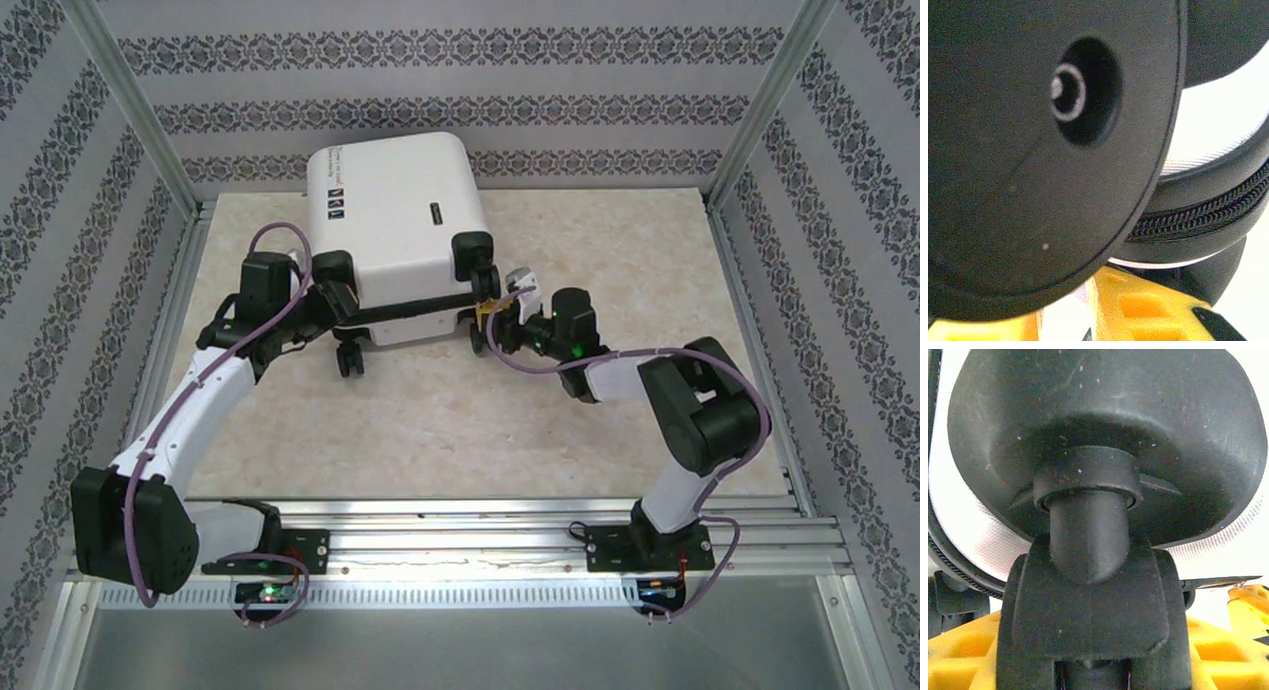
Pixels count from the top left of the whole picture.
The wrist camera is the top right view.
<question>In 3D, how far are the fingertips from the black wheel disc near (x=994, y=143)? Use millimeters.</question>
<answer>Around 66mm.</answer>
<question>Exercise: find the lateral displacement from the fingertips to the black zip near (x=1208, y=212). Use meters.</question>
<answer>Right by 0.047m.</answer>
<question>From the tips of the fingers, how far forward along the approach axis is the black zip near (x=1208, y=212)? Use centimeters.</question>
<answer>Around 0.9cm.</answer>
